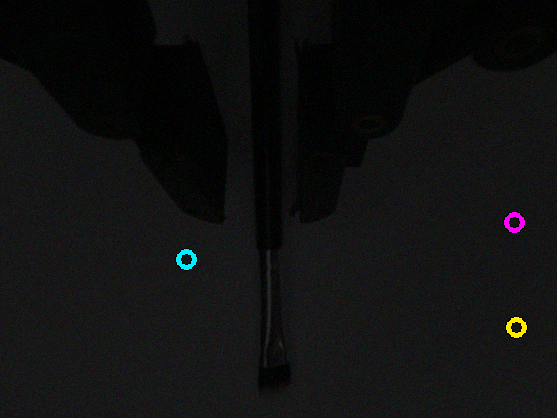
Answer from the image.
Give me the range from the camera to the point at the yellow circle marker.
12.4 cm
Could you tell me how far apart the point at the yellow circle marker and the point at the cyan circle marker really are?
10.6 cm
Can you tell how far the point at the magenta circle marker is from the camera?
11.5 cm
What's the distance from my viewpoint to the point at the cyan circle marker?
12.6 cm
